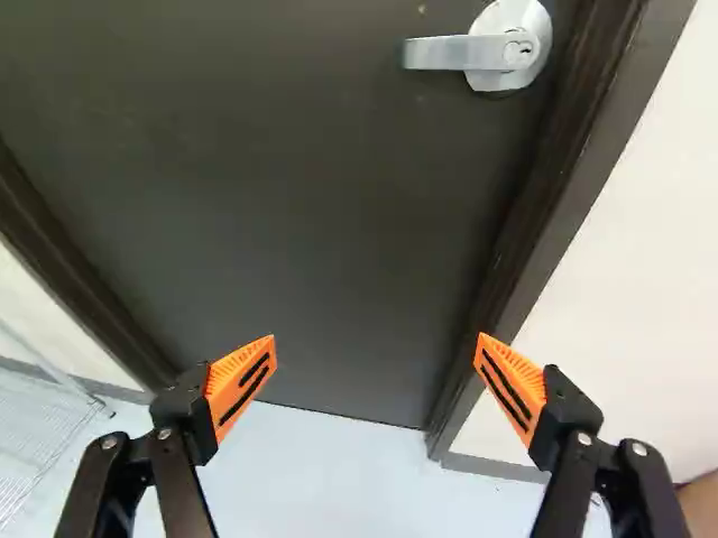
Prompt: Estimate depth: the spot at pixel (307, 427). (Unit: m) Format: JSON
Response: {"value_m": 0.887}

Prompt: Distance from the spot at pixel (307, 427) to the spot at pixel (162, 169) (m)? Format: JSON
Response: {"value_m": 0.827}

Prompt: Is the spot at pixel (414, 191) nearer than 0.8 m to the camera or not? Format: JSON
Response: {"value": true}

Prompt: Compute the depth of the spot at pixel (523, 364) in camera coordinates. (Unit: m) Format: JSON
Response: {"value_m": 0.144}

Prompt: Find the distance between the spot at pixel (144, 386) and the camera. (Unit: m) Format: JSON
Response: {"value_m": 0.792}

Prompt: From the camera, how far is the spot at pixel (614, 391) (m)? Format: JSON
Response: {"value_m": 0.492}

